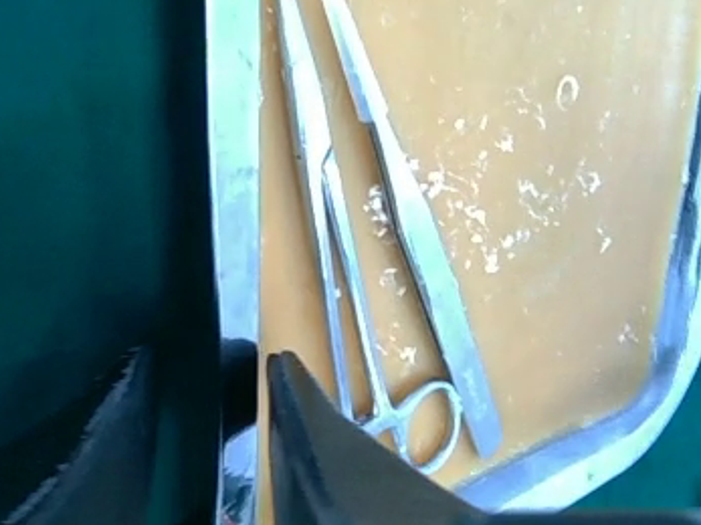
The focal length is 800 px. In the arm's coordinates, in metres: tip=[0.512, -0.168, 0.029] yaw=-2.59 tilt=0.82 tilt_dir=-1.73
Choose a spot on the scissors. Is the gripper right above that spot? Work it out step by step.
Scissors: at (390, 416)
Going straight down, the gripper lands at: (213, 364)
Error right in the picture ≈ 0.050 m
Error up in the picture ≈ -0.026 m
Picture right, in the arm's axes = (cos(yaw), sin(yaw)) = (cos(-2.59), sin(-2.59)) = (-0.852, -0.524)
Picture up, in the arm's axes = (-sin(yaw), cos(yaw)) = (0.524, -0.852)
Move = error right * picture right + error up * picture up = 0.050 * (-0.852, -0.524) + (-0.026) * (0.524, -0.852) = (-0.056, -0.004) m
Target = tip + move = (0.512, -0.168) + (-0.056, -0.004) = (0.456, -0.172) m
Length of the move = sqrt((-0.056)^2 + (-0.004)^2) = 0.056 m
Lined up (within 0.02 m)? 0.056 >= 0.02, so no
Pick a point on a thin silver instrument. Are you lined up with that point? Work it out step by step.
Thin silver instrument: at (413, 215)
Going straight down, the gripper lands at: (213, 364)
Error right in the picture ≈ 0.051 m
Error up in the picture ≈ 0.022 m
Picture right, in the arm's axes = (cos(yaw), sin(yaw)) = (cos(-2.59), sin(-2.59)) = (-0.852, -0.524)
Picture up, in the arm's axes = (-sin(yaw), cos(yaw)) = (0.524, -0.852)
Move = error right * picture right + error up * picture up = 0.051 * (-0.852, -0.524) + 0.022 * (0.524, -0.852) = (-0.032, -0.045) m
Target = tip + move = (0.512, -0.168) + (-0.032, -0.045) = (0.480, -0.213) m
Length of the move = sqrt((-0.032)^2 + (-0.045)^2) = 0.055 m
Lined up (within 0.02 m)? 0.055 >= 0.02, so no
